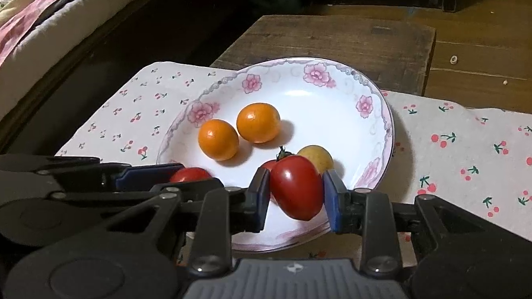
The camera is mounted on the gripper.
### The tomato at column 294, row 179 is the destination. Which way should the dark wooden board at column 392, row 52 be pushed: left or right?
left

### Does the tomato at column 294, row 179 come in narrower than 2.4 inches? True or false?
true

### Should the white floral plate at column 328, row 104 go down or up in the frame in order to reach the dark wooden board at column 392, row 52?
up

